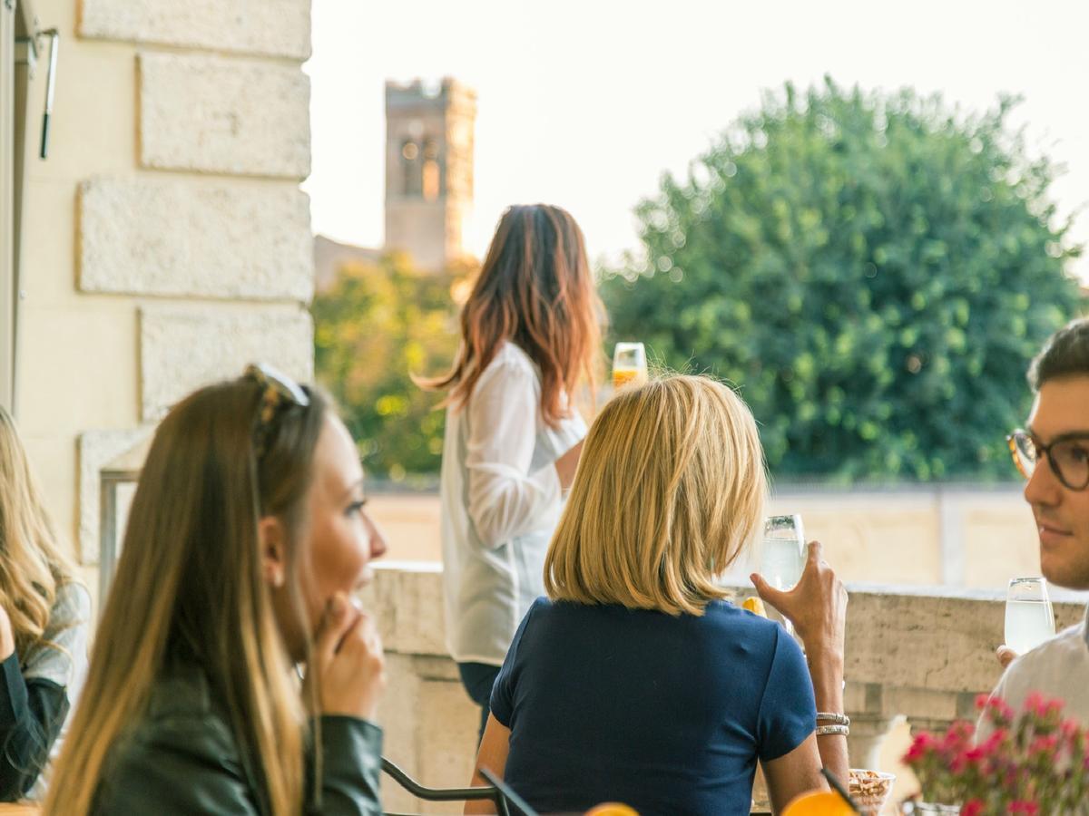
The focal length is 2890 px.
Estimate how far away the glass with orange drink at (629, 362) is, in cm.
608.6
